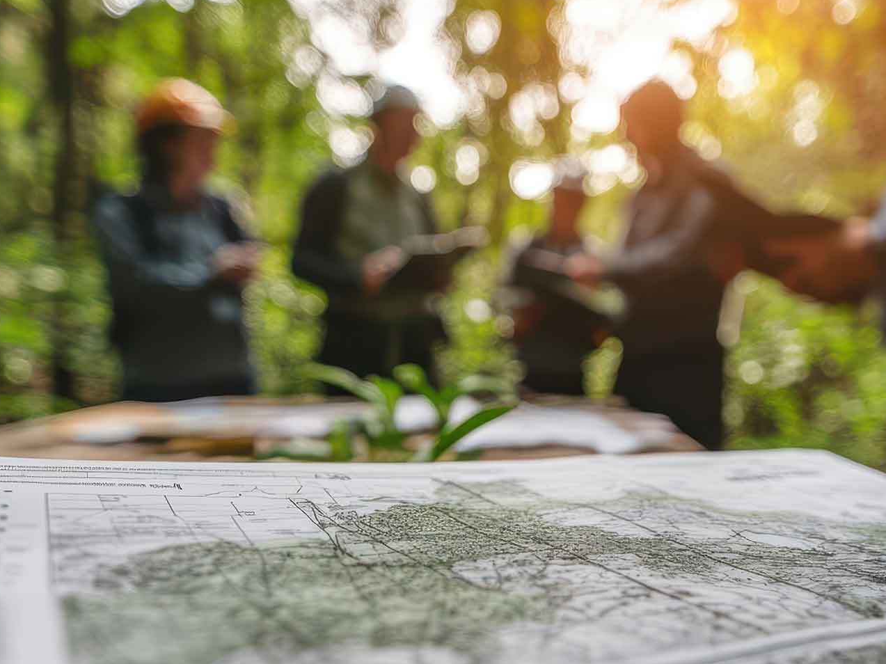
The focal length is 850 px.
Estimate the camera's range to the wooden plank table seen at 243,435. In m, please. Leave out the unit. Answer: 1.319
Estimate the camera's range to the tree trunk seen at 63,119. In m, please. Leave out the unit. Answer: 4.363
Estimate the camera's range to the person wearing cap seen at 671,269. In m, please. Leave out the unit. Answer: 2.263
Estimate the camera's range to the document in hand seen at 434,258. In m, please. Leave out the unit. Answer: 2.083
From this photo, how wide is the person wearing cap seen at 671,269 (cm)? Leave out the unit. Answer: 48.1
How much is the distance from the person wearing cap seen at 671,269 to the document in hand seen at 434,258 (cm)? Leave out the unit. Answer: 62.8
